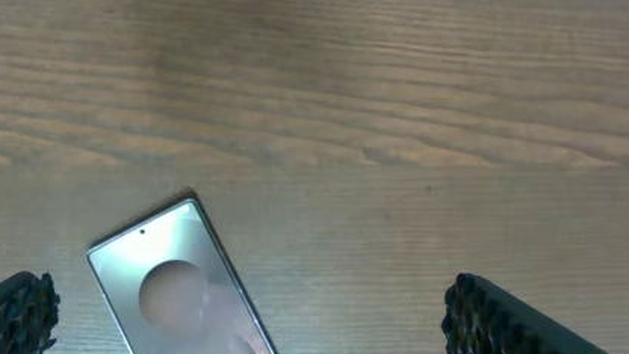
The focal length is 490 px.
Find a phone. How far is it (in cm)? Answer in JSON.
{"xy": [185, 316], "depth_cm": 31.5}
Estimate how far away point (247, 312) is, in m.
0.321
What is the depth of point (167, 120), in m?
0.336
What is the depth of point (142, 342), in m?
0.308
